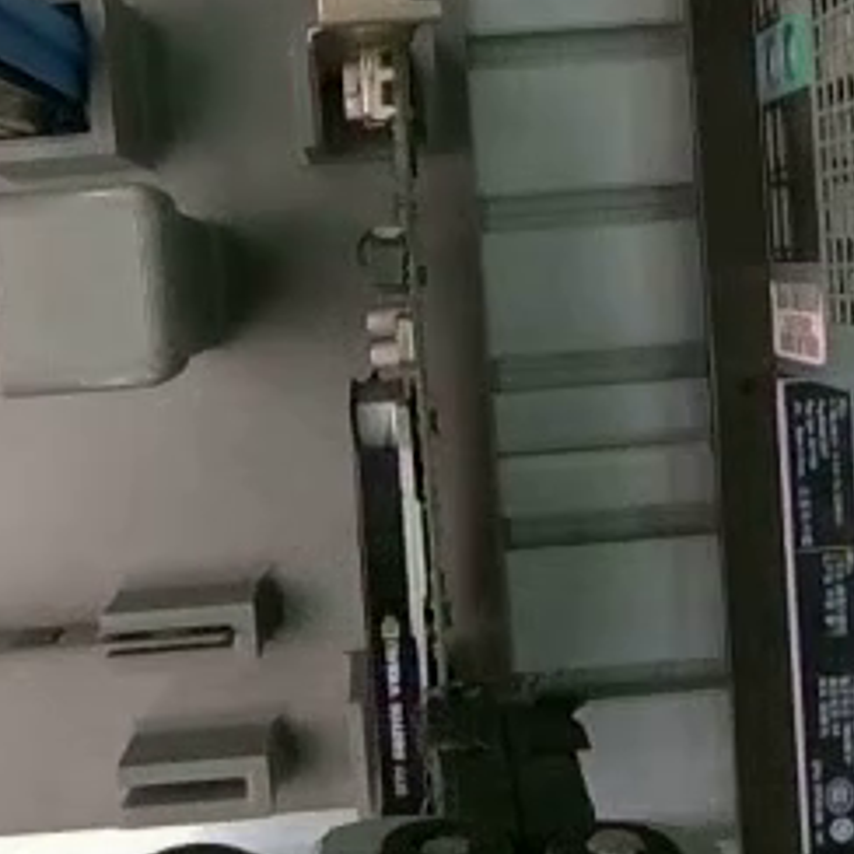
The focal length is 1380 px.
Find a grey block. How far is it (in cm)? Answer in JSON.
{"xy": [96, 285], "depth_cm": 19.4}
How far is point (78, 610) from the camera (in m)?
0.337
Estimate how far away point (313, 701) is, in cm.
33.9
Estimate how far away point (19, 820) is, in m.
0.340
